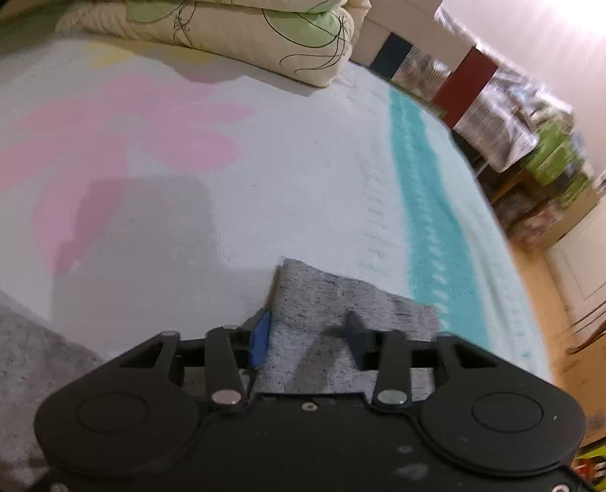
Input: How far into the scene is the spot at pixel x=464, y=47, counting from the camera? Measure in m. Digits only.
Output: 0.589
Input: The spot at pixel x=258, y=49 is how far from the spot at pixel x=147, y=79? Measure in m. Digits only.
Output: 0.184
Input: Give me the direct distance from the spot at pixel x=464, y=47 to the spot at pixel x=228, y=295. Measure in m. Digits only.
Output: 0.931
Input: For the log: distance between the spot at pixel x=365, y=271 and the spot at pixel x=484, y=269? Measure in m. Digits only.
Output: 0.213
